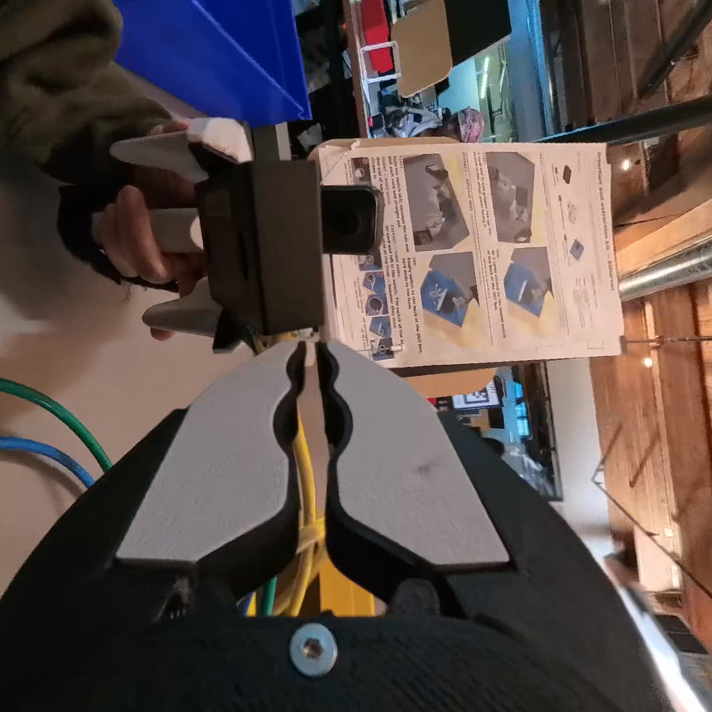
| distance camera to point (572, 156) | 62.9 cm |
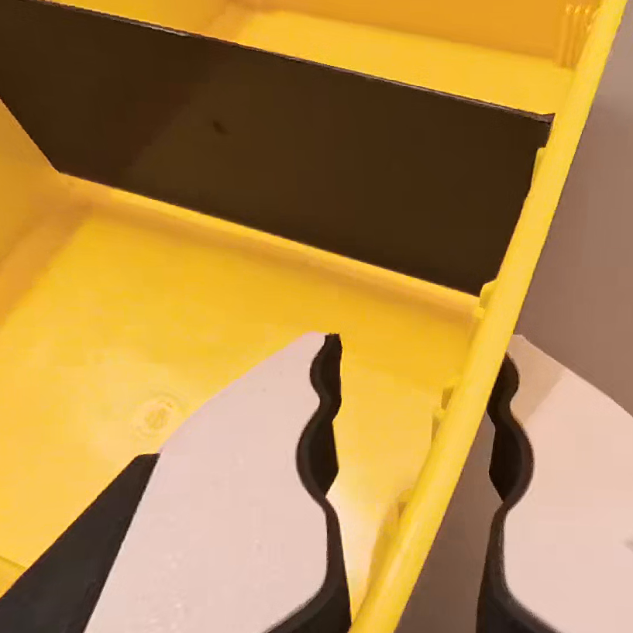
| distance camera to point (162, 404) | 21.6 cm |
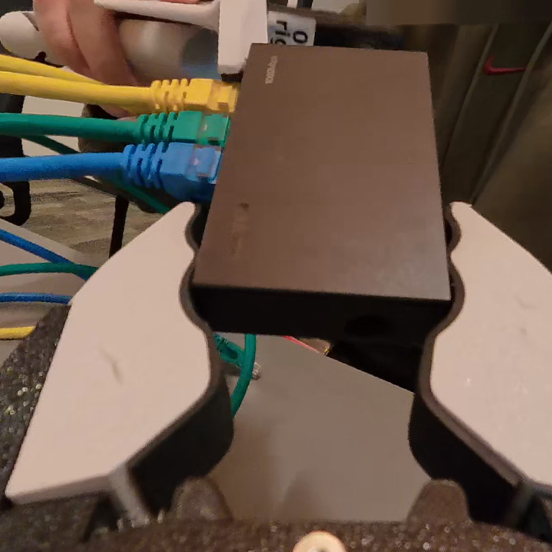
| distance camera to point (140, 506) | 6.9 cm |
